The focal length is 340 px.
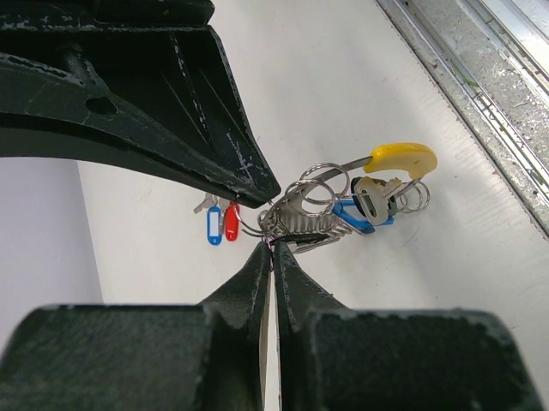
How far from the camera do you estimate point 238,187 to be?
14.6 centimetres

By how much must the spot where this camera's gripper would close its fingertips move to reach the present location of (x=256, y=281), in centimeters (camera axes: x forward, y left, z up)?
(-5.2, 0.6, -0.3)

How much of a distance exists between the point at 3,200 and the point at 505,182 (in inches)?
33.23

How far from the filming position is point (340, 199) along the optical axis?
164mm

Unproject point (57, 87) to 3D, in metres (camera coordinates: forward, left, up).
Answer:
(0.100, 0.065, 0.036)

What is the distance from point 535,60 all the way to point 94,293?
30.38 inches

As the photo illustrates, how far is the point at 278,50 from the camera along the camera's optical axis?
0.352m

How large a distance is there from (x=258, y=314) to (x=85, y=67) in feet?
0.313

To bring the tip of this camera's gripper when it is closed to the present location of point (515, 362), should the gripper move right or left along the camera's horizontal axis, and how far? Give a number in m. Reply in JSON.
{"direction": "right", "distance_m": 0.022}

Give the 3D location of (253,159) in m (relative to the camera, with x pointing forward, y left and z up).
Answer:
(0.154, 0.010, 0.022)

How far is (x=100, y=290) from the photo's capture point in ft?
2.281

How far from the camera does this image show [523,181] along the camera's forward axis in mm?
212

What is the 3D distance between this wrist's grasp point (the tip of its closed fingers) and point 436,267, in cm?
15.3

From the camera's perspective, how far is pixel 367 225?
17.0 cm

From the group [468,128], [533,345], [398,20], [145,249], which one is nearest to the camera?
[533,345]

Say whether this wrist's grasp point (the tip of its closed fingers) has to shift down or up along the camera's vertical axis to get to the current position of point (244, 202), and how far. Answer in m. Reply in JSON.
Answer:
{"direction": "up", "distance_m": 0.021}

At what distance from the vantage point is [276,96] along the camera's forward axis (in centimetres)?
35.4

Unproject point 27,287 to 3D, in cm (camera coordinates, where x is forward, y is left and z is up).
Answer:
(62.6, 46.5, -14.8)

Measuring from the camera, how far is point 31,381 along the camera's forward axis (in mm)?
30

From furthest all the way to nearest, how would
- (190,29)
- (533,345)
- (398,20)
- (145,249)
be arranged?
(145,249) → (398,20) → (533,345) → (190,29)

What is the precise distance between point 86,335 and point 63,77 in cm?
9.5

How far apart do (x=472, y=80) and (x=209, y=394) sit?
267mm

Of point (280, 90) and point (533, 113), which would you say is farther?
point (280, 90)

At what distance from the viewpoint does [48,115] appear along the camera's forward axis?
0.107 meters

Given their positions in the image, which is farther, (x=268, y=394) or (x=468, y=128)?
(x=268, y=394)

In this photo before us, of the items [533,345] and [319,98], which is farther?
[319,98]

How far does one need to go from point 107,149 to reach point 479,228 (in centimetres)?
22.8
